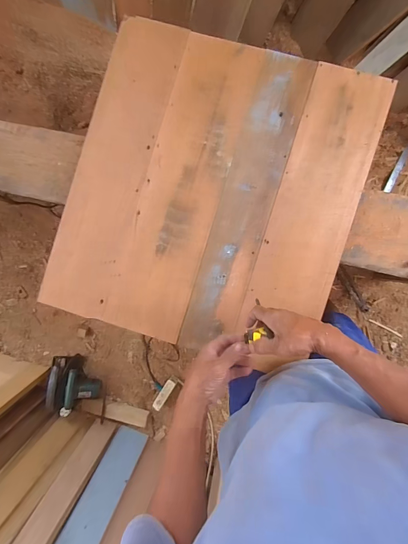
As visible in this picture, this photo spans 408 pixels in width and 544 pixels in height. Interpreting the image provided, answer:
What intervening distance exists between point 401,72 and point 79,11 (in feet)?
3.38

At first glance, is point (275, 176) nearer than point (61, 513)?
Yes

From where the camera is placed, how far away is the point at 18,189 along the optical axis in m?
0.74

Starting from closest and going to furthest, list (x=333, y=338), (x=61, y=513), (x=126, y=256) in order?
1. (x=333, y=338)
2. (x=126, y=256)
3. (x=61, y=513)

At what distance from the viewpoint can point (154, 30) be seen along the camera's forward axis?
0.63m

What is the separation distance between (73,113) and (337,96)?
0.91 metres

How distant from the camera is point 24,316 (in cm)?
151.1

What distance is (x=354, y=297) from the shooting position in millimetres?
1215

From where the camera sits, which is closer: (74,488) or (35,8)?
(35,8)

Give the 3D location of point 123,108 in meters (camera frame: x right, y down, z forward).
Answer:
(-0.185, -0.384, 0.647)

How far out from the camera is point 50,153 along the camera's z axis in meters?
0.71

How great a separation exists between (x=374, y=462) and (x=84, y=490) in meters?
1.33

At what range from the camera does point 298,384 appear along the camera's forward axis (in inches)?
20.55

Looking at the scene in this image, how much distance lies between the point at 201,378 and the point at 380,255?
0.47 metres

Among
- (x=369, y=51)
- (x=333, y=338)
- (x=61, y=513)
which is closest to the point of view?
(x=333, y=338)

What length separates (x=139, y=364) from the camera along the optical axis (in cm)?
140.6

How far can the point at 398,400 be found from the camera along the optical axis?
37.0 centimetres

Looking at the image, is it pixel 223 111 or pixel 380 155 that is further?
pixel 380 155

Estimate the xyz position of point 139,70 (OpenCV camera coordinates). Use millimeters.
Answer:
(-148, -472, 638)

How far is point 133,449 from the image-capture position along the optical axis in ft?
4.46

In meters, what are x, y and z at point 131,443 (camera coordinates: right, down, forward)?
(-0.310, 0.742, 1.369)

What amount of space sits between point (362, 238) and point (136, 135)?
22.64 inches

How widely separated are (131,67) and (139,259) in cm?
44.9
